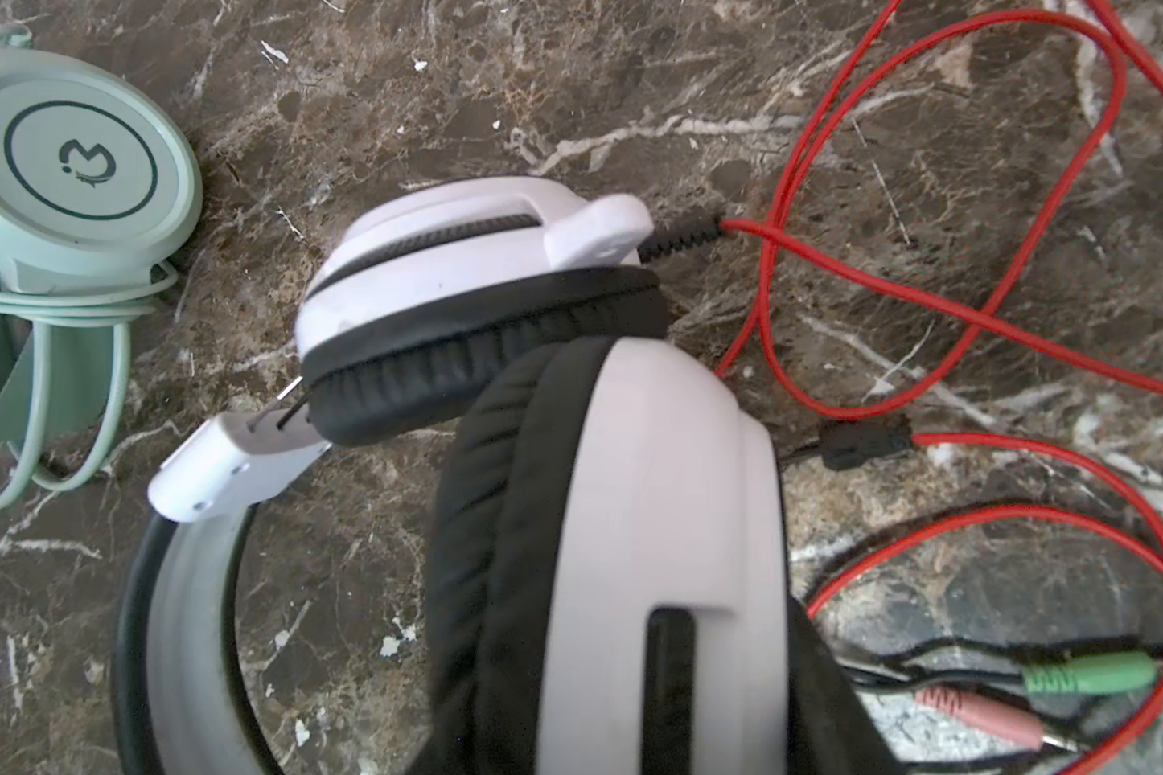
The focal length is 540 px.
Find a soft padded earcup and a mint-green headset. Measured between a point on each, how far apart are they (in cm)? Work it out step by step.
Soft padded earcup: at (493, 547), depth ≈ 6.7 cm
Mint-green headset: at (43, 178), depth ≈ 24.1 cm
Gap across the image ≈ 26.7 cm
Depth gap = 24.1 − 6.7 = 17.4 cm
Straight-line distance = √(gap across the image² + depth gap²) = √(26.7² + 17.4²) = 31.9 cm
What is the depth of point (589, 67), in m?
0.237
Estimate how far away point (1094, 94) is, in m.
0.176
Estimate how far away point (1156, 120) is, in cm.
17.1
